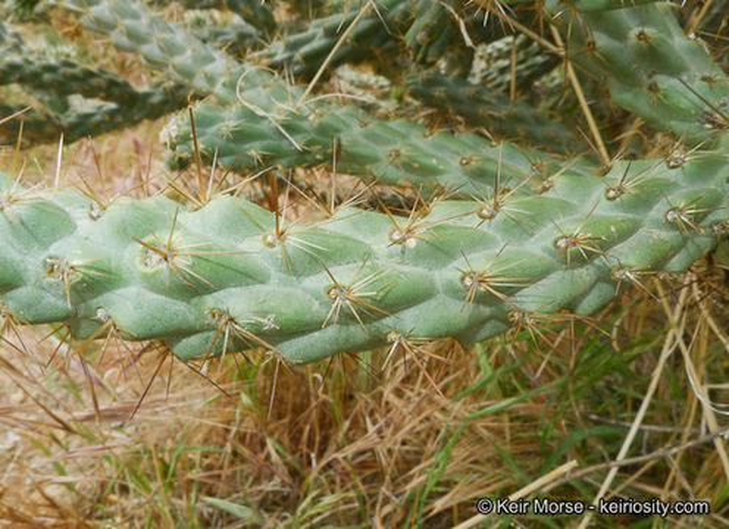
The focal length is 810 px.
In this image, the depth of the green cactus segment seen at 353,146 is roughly 35.7 cm.
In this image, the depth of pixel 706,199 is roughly 28.7 cm.
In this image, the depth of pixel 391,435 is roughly 41.2 cm.
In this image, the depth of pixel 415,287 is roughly 26.0 cm.
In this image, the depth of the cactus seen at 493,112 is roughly 39.6 cm.
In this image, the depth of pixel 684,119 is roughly 31.3 cm.
